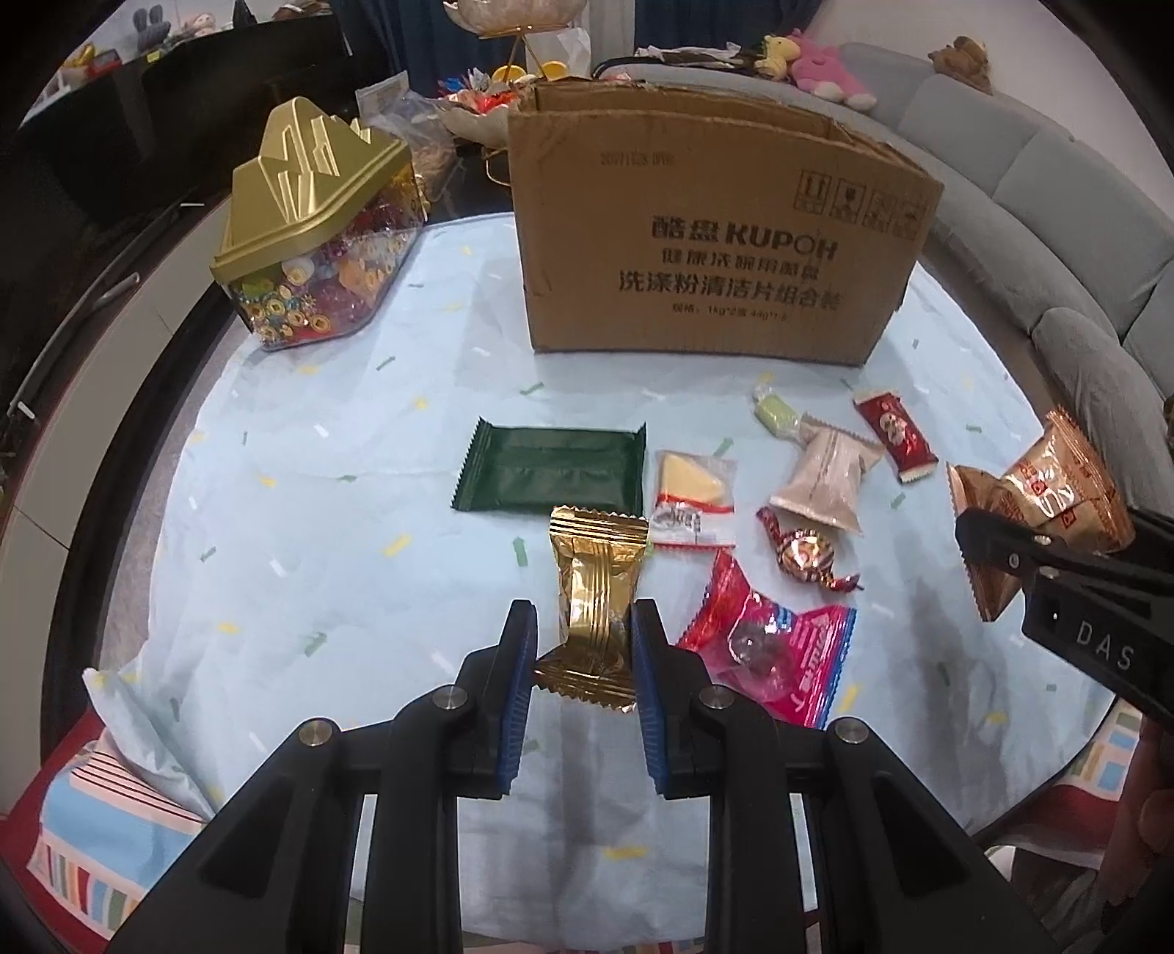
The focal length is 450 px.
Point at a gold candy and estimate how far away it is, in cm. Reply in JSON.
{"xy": [596, 548], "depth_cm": 13.0}
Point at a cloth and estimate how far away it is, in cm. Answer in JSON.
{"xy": [320, 577], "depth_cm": 20.0}
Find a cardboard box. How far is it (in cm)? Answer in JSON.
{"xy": [682, 220], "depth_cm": 18.7}
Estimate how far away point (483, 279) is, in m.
0.32
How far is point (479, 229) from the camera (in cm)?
37.5
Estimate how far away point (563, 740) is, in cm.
16.2
